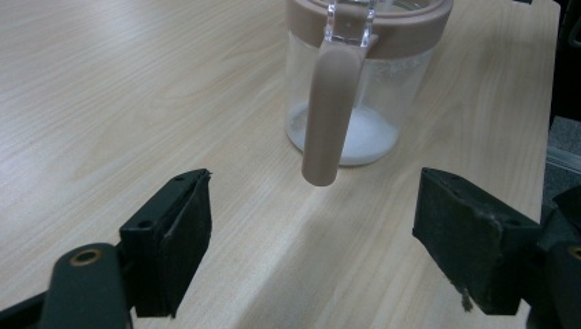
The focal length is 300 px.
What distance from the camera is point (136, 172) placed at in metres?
0.186

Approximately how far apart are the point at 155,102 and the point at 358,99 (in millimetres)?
161

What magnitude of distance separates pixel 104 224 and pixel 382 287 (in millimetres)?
150

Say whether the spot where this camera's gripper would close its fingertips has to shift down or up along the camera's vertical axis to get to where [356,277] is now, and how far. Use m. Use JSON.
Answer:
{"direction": "down", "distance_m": 0.048}

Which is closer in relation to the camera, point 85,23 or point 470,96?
point 470,96

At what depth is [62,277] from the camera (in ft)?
0.189

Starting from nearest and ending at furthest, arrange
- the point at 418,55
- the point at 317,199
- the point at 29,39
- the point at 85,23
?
the point at 418,55 < the point at 317,199 < the point at 29,39 < the point at 85,23

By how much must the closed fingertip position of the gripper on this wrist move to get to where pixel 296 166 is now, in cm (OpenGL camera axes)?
(-0.6, 0.6, -7.9)

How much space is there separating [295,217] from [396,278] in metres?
0.061

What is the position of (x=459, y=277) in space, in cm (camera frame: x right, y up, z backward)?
(4.4, -3.0, -7.8)

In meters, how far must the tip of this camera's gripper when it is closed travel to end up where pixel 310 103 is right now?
0.036

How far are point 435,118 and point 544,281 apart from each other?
18.7 centimetres

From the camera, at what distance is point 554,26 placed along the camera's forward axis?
1.122 feet

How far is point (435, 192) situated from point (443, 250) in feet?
0.054

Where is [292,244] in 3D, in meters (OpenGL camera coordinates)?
(0.001, -0.042, -0.157)

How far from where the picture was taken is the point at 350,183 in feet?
0.606

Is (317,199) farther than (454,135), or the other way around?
(454,135)

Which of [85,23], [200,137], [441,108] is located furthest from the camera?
[85,23]

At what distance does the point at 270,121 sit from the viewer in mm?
220

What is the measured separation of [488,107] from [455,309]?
6.79 inches

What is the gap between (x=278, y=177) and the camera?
0.186 meters

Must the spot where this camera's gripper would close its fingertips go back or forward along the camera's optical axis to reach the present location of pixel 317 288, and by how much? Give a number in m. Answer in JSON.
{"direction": "forward", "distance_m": 0.029}

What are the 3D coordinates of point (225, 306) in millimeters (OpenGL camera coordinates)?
(-30, -65, -136)

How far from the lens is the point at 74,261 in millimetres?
62

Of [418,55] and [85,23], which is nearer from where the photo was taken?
[418,55]

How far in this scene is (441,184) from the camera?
84 mm

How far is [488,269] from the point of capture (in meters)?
0.067
